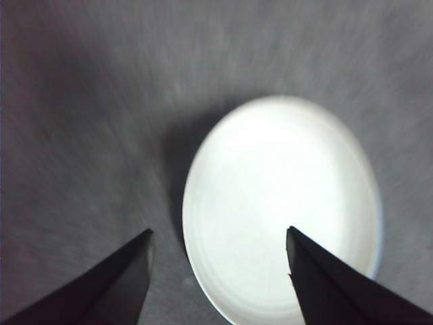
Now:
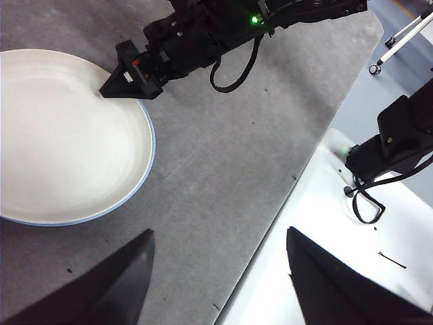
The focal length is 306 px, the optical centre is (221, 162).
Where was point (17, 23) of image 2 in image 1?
[124, 103]
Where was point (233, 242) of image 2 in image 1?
out of view
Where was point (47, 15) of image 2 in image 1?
[166, 94]
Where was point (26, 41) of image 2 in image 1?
[128, 136]
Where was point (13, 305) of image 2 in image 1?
out of view
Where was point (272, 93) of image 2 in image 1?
out of view
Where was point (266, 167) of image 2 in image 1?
out of view
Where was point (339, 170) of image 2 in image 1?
out of view
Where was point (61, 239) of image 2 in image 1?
out of view
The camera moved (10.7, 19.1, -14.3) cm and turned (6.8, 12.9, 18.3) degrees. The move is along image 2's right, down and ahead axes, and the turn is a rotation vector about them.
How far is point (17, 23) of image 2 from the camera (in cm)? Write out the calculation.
In image 1: (124, 103)
Lens distortion: small
Without the rotation = (124, 103) rotated by (-6.8, -12.9, -18.3) degrees = (34, 183)
Parallax in y = 183 - 23 = 160 px
Pixels from centre = 183 - 162 = 21 px
Depth = (focal length * move down - pixels from centre * move ahead) / parallax = (306 * 19.1 - 21 * (-14.3)) / 160 = (5844.6 - (-300.3)) / 160 = 6144.9 / 160 = 38.4 cm
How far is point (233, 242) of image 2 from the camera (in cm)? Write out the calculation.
In image 1: out of view, so can't triangulate
Depth by eye ≈ 38.4 cm
